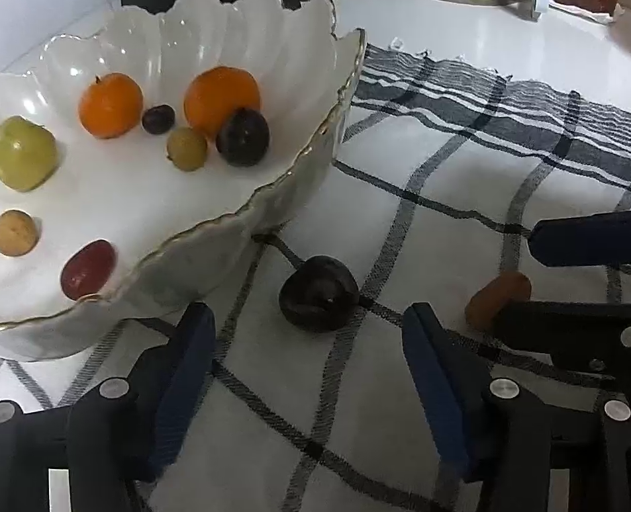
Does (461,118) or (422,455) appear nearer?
(422,455)

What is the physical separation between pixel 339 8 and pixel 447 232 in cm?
30.9

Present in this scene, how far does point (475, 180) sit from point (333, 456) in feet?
0.475

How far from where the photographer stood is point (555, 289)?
0.491 feet

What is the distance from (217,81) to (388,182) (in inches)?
4.23

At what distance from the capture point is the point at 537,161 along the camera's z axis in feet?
0.639

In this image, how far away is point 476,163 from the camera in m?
0.200

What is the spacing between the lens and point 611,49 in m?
0.277

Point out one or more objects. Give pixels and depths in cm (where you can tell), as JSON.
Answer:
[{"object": "dark plum", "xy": [318, 294], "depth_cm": 14.4}, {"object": "green fruit", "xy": [24, 152], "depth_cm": 19.9}, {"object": "white scalloped bowl", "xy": [312, 167]}, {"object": "small brown fruit", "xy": [497, 298]}]

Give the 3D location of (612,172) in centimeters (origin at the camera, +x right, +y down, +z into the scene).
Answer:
(17.0, -4.2, 18.3)

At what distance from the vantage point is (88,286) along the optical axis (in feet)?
0.522

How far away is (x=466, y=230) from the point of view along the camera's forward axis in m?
0.175

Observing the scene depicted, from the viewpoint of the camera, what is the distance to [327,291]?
0.145 metres

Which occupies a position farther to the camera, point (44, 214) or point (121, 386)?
point (44, 214)

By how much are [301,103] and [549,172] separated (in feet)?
0.456

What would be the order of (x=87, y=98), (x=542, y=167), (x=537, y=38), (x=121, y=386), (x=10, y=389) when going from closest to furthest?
(x=121, y=386), (x=10, y=389), (x=542, y=167), (x=87, y=98), (x=537, y=38)

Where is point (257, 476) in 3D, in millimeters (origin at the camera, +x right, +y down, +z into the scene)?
(-19, 76, 123)

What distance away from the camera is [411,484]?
115 mm
